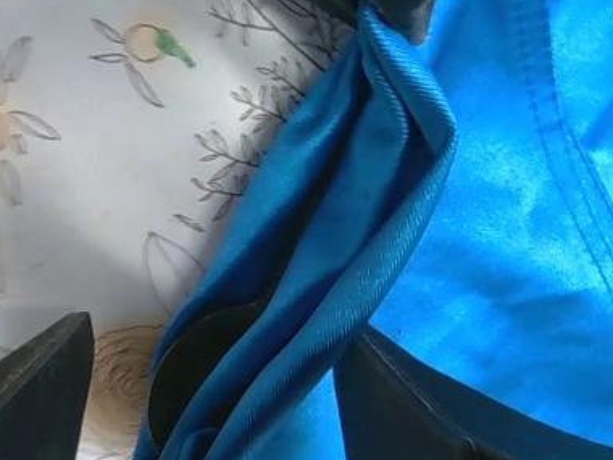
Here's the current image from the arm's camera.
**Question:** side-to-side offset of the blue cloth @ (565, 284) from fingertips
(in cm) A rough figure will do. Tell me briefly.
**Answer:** 9 cm right, approximately.

